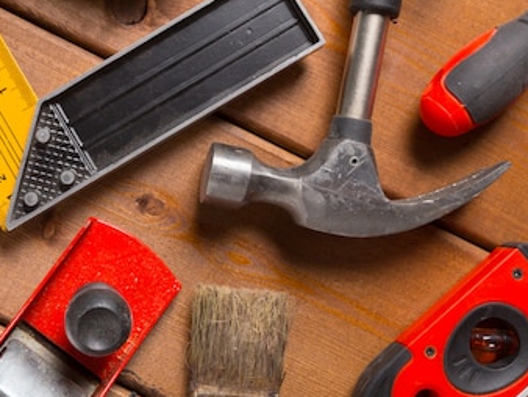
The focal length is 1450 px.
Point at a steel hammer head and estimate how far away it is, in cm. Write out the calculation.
Position in the image: (331, 188)
Edge pixels: (203, 175), (481, 191)
Apparent span = √((481 - 203)² + (191 - 175)²) = 278 px
Actual span ≈ 12.0 cm
Distance = focal length · actual span / apparent span = 1450 · 12.0 / 278 = 62.6 cm
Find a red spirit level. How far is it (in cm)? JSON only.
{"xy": [485, 341], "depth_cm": 63.7}
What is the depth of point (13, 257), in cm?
65.3
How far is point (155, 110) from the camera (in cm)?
64.4
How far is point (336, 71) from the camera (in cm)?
65.7
